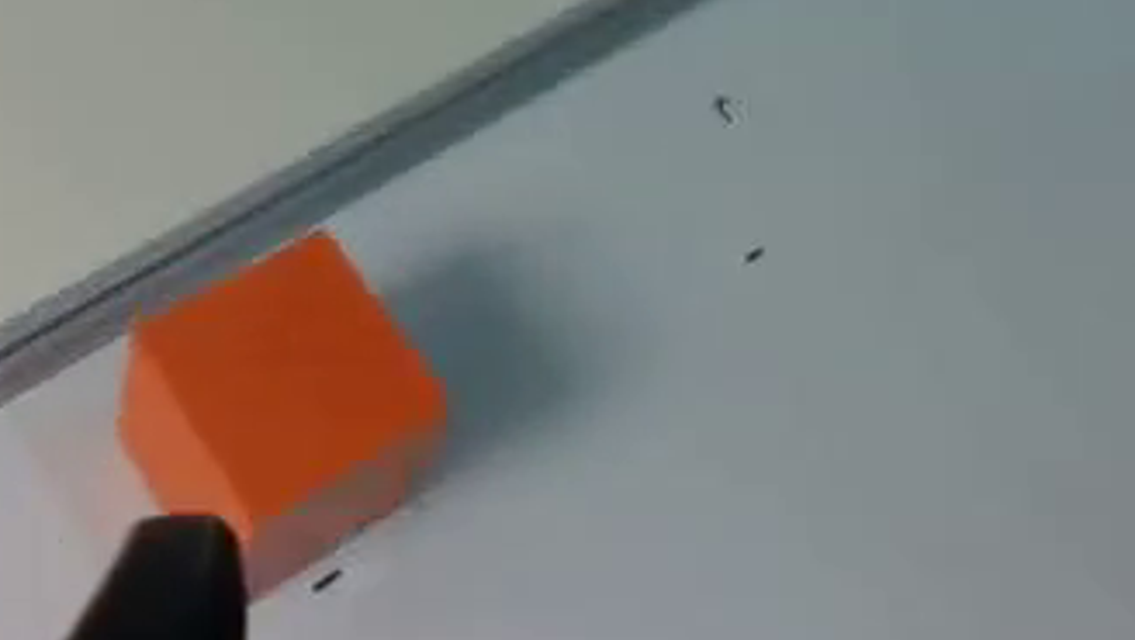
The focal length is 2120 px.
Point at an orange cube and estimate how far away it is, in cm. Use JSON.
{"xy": [278, 399], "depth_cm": 42.7}
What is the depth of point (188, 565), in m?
0.10
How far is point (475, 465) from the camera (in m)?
0.48
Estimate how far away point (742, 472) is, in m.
0.49
